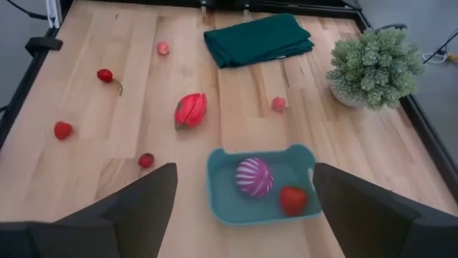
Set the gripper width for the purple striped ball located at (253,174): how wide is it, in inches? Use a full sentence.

The width across the purple striped ball located at (253,174) works out to 2.0 in.

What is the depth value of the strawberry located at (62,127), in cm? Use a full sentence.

The range from the camera to the strawberry located at (62,127) is 35.5 cm.

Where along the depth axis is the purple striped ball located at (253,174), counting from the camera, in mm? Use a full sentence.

The depth of the purple striped ball located at (253,174) is 324 mm.

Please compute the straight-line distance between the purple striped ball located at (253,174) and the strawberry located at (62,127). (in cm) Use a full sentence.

The purple striped ball located at (253,174) and the strawberry located at (62,127) sit about 30.0 cm from each other.

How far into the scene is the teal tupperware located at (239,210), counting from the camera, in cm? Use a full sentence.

Relative to the camera, the teal tupperware located at (239,210) sits at a depth of 32.9 cm.

